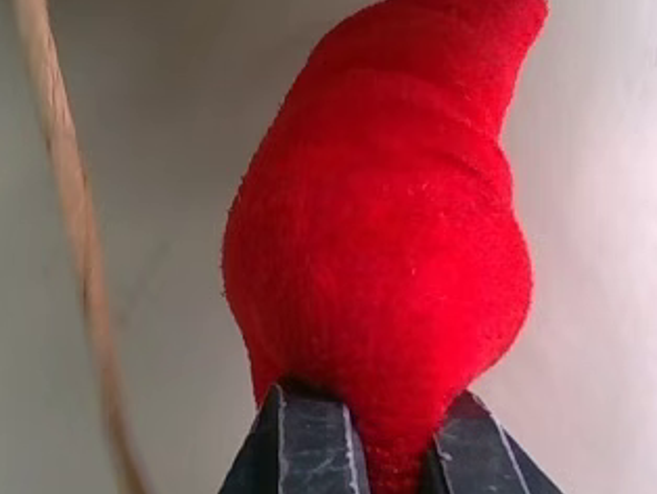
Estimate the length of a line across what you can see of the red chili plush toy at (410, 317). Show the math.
True size: about 3.2 cm
Endpoints: (233, 309), (522, 323)
Apparent size = sqrt((522 - 233)^2 + (323 - 309)^2) = 289 px
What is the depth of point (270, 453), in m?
0.07
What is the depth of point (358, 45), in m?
0.12
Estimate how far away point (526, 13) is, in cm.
13.4
